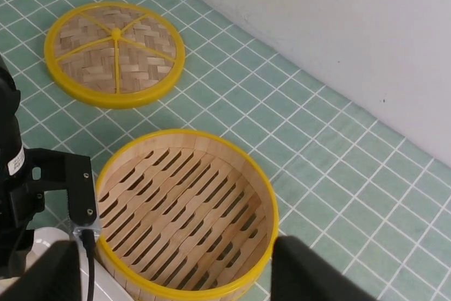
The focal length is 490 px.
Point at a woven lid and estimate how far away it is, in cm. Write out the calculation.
Location: (114, 45)
Opposite edges: (45, 55), (183, 55)
Apparent size = 183 - 45 = 138 px
Physical size ≈ 21.9 cm
Depth = focal length · physical size / apparent size = 490 · 21.9 / 138 = 77.8 cm
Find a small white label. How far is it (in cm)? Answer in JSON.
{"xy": [16, 163], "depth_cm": 42.5}
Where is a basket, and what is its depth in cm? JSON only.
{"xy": [186, 196], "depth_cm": 63.3}
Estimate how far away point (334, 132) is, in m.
0.75
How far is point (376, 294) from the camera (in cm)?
60.4
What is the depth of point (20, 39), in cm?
80.9
